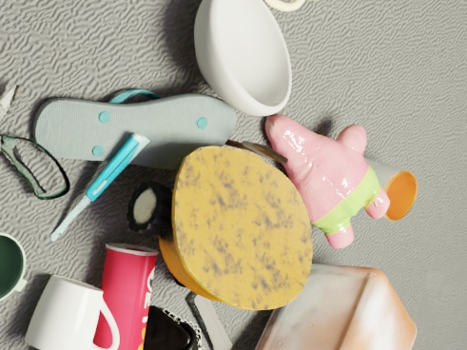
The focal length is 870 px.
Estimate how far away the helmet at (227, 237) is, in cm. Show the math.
Edges: (235, 147), (236, 308)
True span across the view ≈ 21.0 cm
Span in the image = √((236 - 235)² + (308 - 147)²) = 161 px
Distance = focal length × true span / span in the image = 870 × 21.0 / 161 = 113.5 cm
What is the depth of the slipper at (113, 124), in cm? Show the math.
Edges: (32, 136), (234, 130)
True span across the view ≈ 25.4 cm
Span in the image = √((234 - 32)² + (136 - 130)²) = 202 px
Distance = focal length × true span / span in the image = 870 × 25.4 / 202 = 109.4 cm
